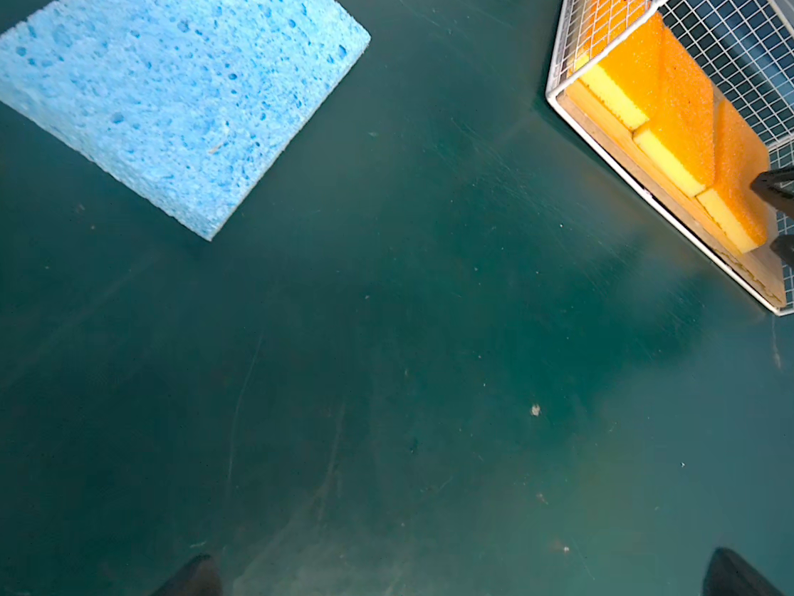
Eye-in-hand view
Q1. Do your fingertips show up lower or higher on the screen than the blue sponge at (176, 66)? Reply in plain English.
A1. The fingertips are lower in the image.

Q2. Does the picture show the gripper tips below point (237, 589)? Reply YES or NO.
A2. NO.

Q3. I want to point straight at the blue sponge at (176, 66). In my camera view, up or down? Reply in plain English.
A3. Up, as the camera sees it.

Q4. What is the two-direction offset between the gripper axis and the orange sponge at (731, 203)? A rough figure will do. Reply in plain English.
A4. It's 200mm to the right and 29mm down.

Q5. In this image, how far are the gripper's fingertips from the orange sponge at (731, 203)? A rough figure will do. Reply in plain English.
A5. About 346mm straight-line.

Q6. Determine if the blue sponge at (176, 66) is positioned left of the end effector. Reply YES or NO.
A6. YES

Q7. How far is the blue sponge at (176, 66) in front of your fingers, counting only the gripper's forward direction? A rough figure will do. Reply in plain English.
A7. About 115mm along the axis.

